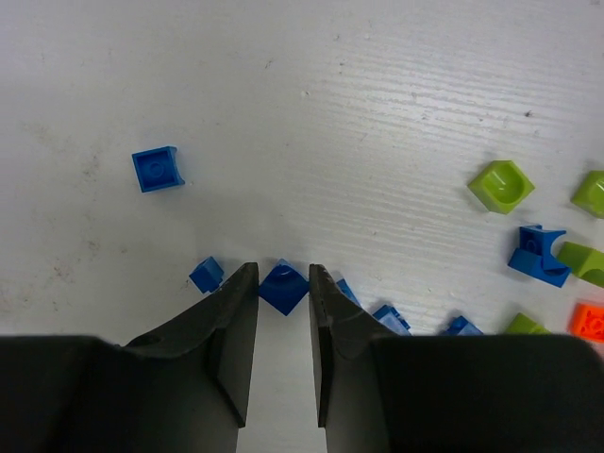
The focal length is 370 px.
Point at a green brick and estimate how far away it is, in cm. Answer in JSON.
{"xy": [502, 186], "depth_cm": 15.1}
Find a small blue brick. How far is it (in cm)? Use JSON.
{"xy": [206, 276], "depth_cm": 15.0}
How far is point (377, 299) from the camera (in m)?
0.167
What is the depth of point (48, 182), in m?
0.154
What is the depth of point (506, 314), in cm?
17.0
